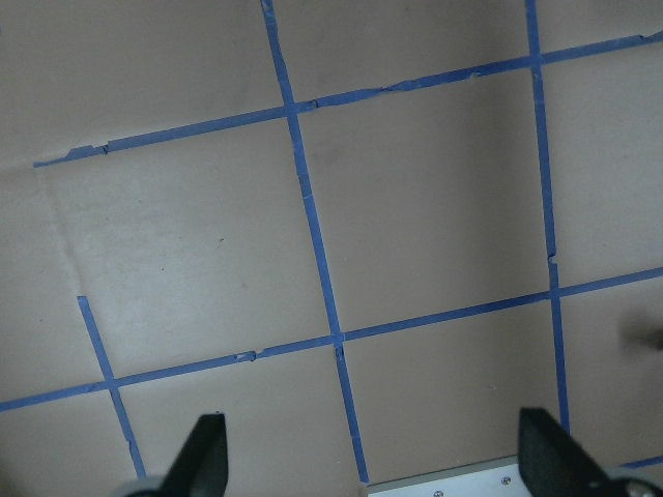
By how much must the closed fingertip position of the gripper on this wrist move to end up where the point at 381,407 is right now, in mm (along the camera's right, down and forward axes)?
(42, 122, 384)

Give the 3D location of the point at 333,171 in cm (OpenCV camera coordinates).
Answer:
(-0.1, -7.6, 47.7)

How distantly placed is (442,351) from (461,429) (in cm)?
10.3

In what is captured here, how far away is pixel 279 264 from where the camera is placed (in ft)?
1.63

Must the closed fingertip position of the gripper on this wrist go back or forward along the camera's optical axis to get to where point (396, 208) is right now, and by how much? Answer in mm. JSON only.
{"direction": "forward", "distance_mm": 329}

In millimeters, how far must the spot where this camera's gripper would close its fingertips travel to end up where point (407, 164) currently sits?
354

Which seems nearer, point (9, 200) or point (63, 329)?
point (9, 200)

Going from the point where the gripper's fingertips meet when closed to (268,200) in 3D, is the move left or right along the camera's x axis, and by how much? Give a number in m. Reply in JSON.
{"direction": "left", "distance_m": 0.076}

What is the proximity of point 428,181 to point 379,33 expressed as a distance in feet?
0.48

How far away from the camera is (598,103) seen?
18.62 inches

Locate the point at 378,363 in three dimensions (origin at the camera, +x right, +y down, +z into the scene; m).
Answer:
(0.049, 0.127, 0.531)

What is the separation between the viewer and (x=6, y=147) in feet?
1.49

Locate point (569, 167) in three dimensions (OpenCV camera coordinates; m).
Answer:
(0.238, -0.082, 0.487)

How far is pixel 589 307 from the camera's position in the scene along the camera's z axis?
52.7 centimetres

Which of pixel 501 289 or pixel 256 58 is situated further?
pixel 501 289

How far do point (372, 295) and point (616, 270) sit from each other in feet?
0.87

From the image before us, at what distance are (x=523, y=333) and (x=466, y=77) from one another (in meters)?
0.28

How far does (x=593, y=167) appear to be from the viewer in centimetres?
48.8

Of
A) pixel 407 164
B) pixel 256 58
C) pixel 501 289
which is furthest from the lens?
pixel 501 289

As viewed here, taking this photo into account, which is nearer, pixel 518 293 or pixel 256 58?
pixel 256 58

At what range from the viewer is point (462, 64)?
45.8cm

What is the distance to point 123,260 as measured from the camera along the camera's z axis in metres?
0.49

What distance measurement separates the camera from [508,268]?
51.1 centimetres

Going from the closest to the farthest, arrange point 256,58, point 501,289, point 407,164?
point 256,58, point 407,164, point 501,289

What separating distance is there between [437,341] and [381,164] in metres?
0.20

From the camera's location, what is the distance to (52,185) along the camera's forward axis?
466mm

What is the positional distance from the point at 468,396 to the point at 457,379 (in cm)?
2.6
